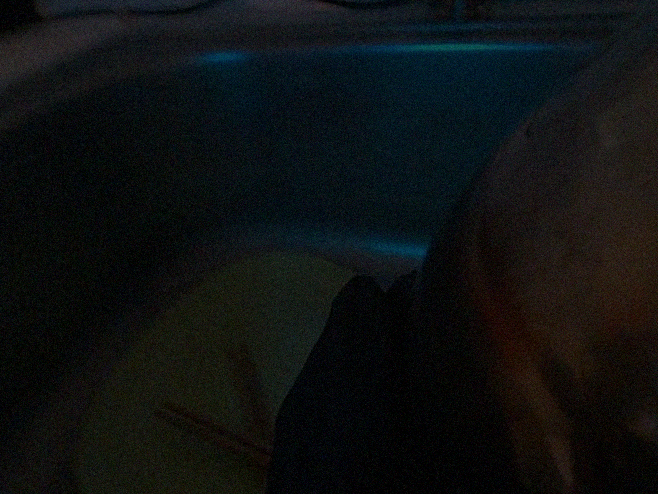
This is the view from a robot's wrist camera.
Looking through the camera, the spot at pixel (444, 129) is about 13 inches away.
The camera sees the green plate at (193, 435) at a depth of 12 inches.
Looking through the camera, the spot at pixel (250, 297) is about 15 inches away.
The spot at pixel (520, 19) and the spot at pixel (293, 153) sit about 7 inches from each other.
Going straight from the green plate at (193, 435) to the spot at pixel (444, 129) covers 10 inches.
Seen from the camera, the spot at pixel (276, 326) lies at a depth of 14 inches.
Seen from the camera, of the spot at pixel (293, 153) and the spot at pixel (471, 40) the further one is the spot at pixel (293, 153).
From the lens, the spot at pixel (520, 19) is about 12 inches away.
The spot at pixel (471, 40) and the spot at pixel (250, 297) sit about 9 inches from each other.
